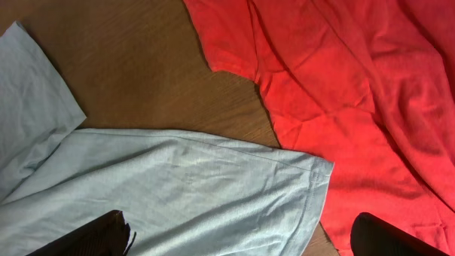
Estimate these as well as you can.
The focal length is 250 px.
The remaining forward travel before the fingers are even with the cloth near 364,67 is 22.1 centimeters.
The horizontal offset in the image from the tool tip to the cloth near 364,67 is 14.5 centimeters right.
